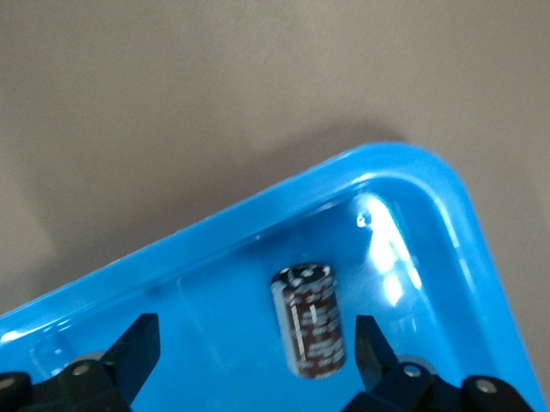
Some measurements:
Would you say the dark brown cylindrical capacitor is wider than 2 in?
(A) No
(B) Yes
(A) No
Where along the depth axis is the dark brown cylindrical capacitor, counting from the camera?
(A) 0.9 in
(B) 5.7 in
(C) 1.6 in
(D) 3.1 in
(B) 5.7 in
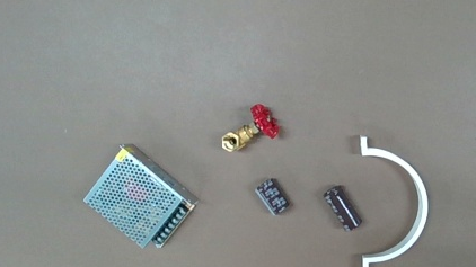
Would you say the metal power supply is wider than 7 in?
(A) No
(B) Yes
(A) No
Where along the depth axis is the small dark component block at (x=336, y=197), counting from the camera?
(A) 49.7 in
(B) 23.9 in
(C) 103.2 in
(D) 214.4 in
(B) 23.9 in
